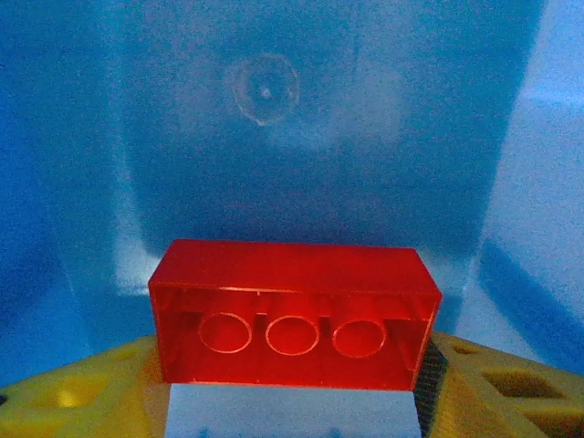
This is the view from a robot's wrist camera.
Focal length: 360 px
How much distance separates the camera from the red brick @ x=292, y=315? Answer in inches. -> 3.2
Give me the depth of the spot at x=480, y=352. Answer in inches. -> 3.0
Looking at this photo, what's the depth of the spot at x=329, y=166? Answer in inches. -> 3.8
At what distance from the camera does the spot at x=43, y=218 appear? Answer in inches. -> 4.0
The spot at x=67, y=299 and the spot at x=487, y=23: which of them is farther from the lens? -> spot at x=67, y=299
How far are the red brick @ x=292, y=315 and the spot at x=557, y=162 from each other? Answer in inches. -> 3.3
